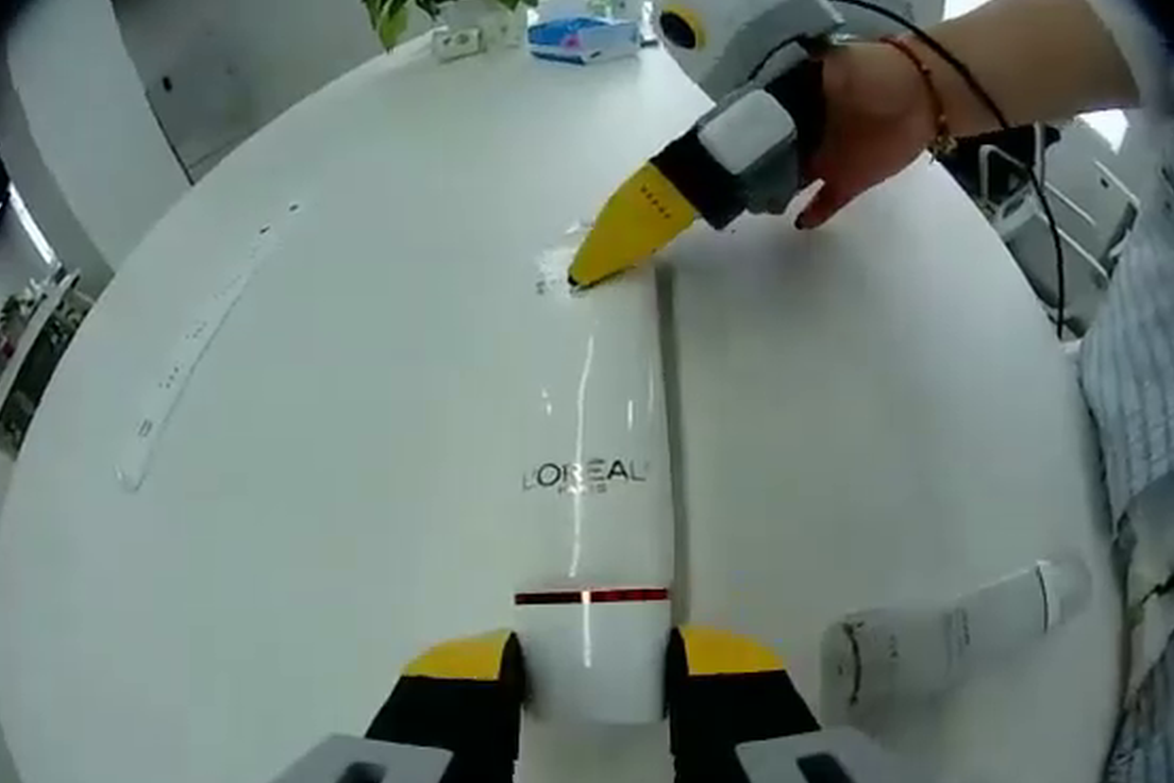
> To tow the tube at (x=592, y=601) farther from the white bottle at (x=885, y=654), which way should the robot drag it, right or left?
left
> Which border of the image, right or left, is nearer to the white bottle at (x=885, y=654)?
right
